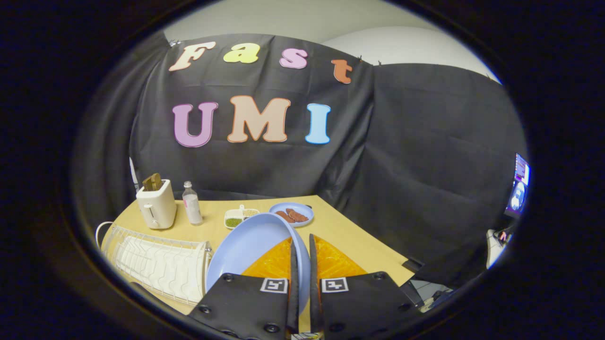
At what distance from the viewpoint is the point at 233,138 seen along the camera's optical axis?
0.812 m

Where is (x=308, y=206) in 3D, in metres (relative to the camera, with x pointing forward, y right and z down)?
(0.795, 0.019, 0.181)

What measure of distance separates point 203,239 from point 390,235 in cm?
107.4

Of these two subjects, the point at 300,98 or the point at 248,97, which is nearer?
the point at 248,97

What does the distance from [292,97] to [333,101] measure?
0.306m

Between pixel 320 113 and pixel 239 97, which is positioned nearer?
pixel 239 97

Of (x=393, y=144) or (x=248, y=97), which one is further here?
(x=393, y=144)

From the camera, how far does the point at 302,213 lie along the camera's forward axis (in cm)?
71.4

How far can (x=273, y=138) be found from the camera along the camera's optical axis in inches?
35.45

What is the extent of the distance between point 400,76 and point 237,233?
145.0 cm

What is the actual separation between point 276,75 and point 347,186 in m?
1.053

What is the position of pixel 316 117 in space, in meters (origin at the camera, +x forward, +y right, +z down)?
(0.965, 0.081, -0.449)

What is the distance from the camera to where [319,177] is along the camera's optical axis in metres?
1.031

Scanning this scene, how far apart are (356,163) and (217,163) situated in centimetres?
97.2

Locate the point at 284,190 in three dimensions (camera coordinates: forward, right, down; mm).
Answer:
(989, -132, 101)

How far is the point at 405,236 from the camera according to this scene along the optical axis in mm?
765

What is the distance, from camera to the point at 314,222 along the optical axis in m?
0.652

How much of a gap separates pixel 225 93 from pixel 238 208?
2.517 feet

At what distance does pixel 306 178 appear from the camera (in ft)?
3.305

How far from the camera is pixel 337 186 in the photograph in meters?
1.109

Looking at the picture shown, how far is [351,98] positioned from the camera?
103.2 cm
